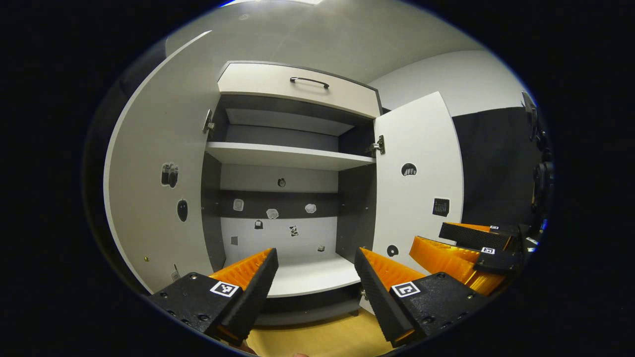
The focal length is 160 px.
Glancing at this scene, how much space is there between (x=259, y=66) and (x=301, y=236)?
2.267 feet

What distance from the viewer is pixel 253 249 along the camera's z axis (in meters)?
0.532

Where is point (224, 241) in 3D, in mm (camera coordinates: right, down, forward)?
(-360, 268, 497)

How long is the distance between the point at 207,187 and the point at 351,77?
195.3 cm

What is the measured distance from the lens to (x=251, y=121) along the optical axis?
51.8 cm

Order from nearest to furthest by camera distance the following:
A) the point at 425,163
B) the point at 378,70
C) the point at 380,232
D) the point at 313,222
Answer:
the point at 425,163 < the point at 380,232 < the point at 313,222 < the point at 378,70

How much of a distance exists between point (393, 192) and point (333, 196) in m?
0.319

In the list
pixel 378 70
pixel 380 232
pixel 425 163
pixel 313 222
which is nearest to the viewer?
pixel 425 163

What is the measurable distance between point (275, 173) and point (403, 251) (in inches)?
20.33

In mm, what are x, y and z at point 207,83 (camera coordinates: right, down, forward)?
(-211, -213, 190)

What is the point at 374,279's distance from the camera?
8.2cm

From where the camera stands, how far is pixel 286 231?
0.580 metres

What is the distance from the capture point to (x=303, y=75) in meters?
0.358

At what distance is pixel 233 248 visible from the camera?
19.92 inches

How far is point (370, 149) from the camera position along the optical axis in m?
0.467

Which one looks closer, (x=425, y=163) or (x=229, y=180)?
(x=425, y=163)

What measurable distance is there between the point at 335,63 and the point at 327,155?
1614 millimetres

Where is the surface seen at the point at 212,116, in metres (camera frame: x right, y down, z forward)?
(-0.247, -0.171, 0.283)

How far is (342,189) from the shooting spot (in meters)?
0.640

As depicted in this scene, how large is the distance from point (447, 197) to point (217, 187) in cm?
63.9

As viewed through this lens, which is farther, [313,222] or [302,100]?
[313,222]

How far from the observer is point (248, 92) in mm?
306

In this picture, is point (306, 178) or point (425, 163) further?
point (306, 178)
